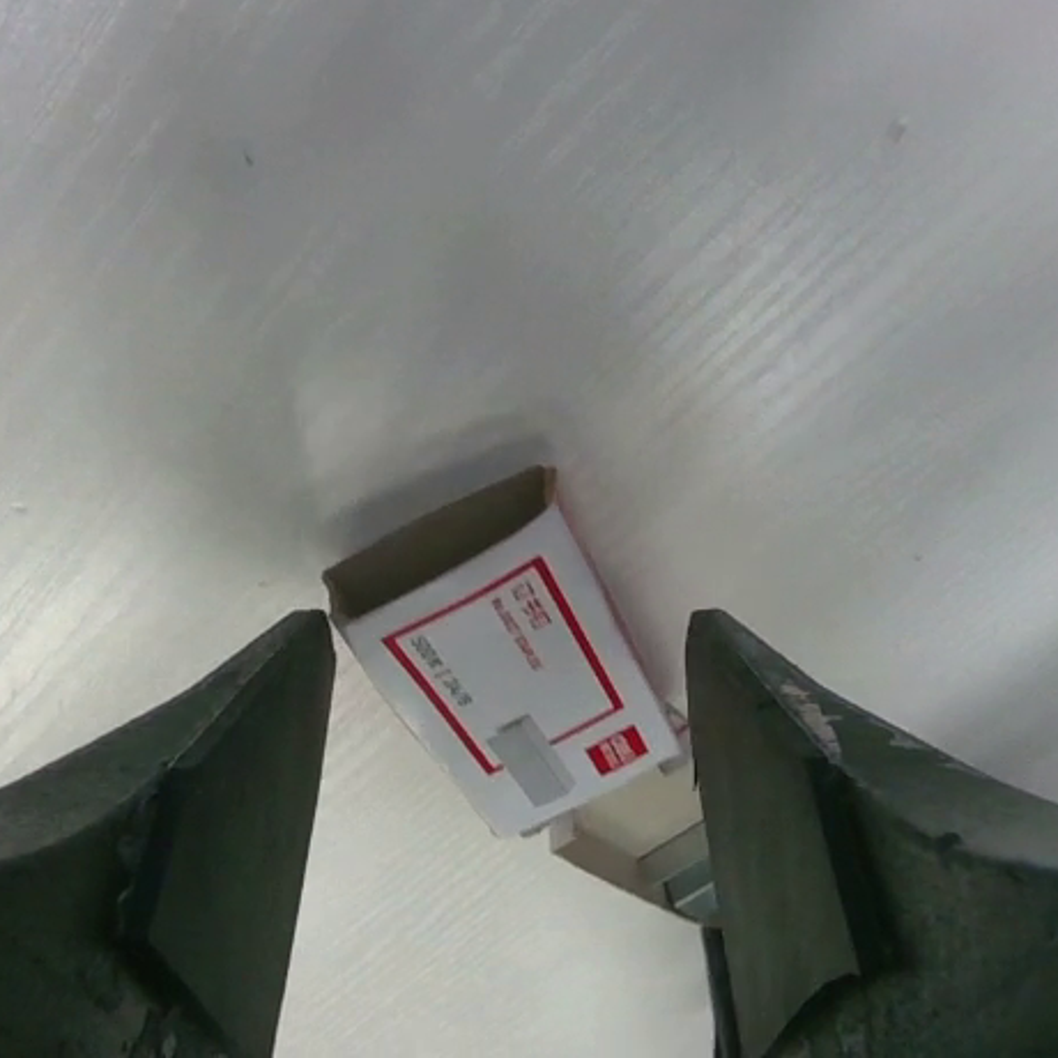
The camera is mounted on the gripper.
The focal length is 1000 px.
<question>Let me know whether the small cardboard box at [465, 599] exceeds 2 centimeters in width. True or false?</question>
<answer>true</answer>
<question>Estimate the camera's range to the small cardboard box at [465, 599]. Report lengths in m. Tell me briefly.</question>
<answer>From the viewpoint of this photo, the small cardboard box at [465, 599] is 0.143 meters away.</answer>
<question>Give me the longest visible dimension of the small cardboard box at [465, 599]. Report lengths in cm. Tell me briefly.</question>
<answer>Physically, the small cardboard box at [465, 599] is about 5.4 centimeters in length.</answer>
